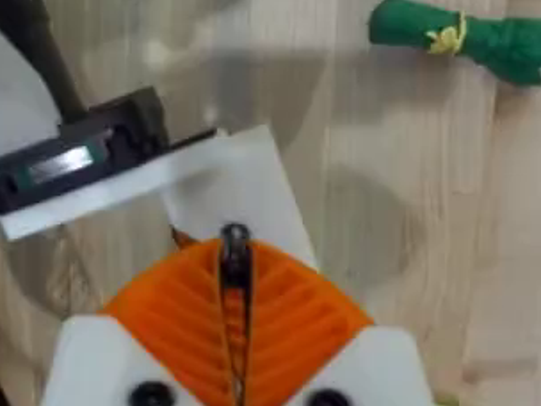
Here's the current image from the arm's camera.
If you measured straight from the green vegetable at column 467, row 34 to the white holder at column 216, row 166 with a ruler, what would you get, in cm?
Around 21.3 centimeters, point to point.
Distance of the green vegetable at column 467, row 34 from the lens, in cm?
Roughly 35.7 centimeters from the viewpoint.
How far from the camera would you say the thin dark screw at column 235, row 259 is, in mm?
About 184 millimeters from the camera.
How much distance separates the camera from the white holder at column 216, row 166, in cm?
Estimated at 20.0 centimeters.
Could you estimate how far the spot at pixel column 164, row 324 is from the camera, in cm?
16.3 centimeters from the camera.
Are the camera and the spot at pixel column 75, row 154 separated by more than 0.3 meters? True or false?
False.
